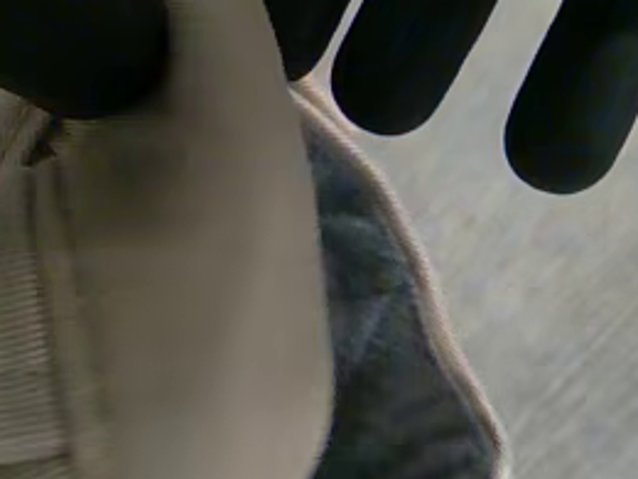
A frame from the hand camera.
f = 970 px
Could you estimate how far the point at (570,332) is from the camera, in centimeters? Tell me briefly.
The range from the camera to the point at (570,332) is 67.5 cm.
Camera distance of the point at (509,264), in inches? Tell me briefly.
The range from the camera to the point at (509,264) is 27.6 in.
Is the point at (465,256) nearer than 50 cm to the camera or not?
No.
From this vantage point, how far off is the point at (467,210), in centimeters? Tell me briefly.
The point at (467,210) is at a depth of 72.2 cm.
